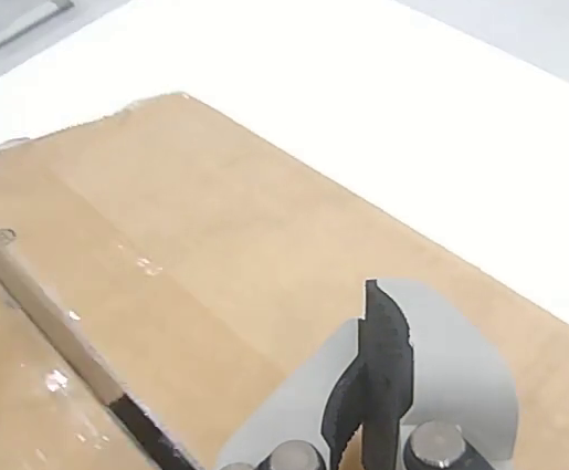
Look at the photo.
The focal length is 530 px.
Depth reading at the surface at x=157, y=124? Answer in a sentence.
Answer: By my estimate, the surface at x=157, y=124 is 26.7 centimeters from the camera.
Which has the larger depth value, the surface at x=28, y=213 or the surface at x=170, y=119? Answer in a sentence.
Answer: Out of the surface at x=28, y=213 and the surface at x=170, y=119, the one further from the camera is the surface at x=170, y=119.
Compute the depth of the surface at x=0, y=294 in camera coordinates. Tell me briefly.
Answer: The surface at x=0, y=294 is at a depth of 23.3 centimeters.
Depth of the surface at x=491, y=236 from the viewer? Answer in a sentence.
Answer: The surface at x=491, y=236 lies at roughly 39.0 centimeters from the camera.
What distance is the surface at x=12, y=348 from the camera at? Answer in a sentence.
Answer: The distance between the lens and the surface at x=12, y=348 is 21.5 centimeters.
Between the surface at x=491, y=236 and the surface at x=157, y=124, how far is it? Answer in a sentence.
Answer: From the surface at x=157, y=124 to the surface at x=491, y=236 it is 25.0 centimeters.
